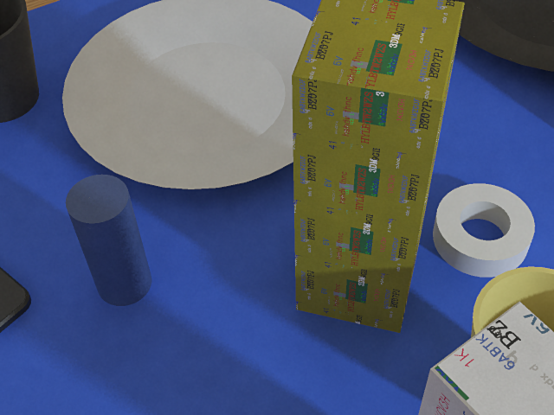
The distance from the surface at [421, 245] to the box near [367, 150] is 17.5 centimeters.
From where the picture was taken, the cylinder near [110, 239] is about 45.7 centimeters away.
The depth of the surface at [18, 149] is 59.8 centimeters.
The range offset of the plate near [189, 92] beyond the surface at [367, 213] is 21.3 centimeters.
